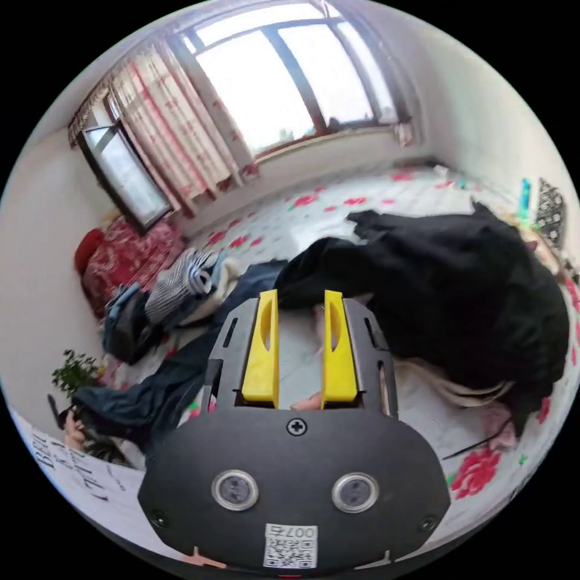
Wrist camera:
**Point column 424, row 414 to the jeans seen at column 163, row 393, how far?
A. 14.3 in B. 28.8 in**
B.

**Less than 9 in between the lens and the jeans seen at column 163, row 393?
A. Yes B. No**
B.

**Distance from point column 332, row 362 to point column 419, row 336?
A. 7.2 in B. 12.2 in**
B.

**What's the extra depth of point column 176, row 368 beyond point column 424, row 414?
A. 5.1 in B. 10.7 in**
B.

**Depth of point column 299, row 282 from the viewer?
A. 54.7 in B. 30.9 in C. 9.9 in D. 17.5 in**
D.

